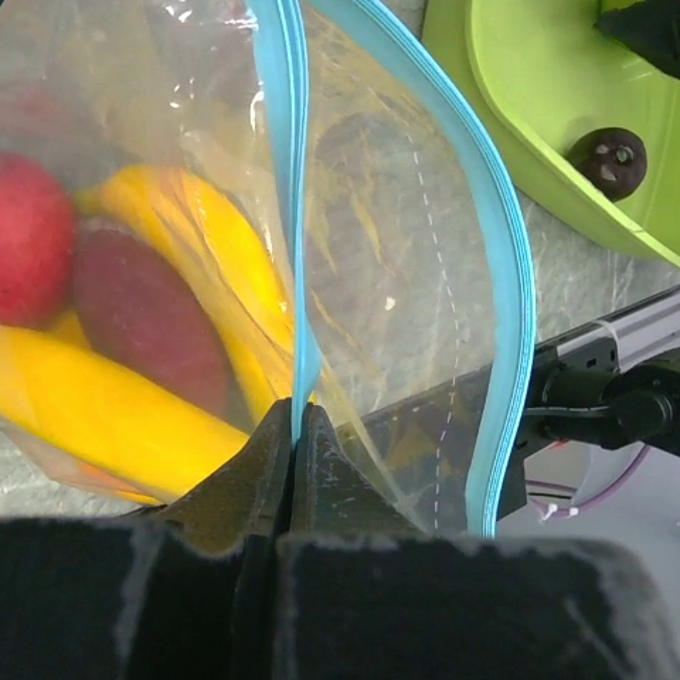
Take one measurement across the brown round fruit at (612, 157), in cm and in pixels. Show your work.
True size ≈ 6.1 cm
Edges: (588, 133), (640, 185)
Size in the image = √((640 - 588)² + (185 - 133)²) = 74 px
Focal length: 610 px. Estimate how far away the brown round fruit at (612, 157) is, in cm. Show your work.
Distance = focal length × true size / size in the image = 610 × 6.1 / 74 = 50.3 cm
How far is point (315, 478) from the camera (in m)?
0.095
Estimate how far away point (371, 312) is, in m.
0.431
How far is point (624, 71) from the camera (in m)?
0.584
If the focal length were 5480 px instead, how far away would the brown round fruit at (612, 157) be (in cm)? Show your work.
Distance = focal length × true size / size in the image = 5480 × 6.1 / 74 = 451.7 cm
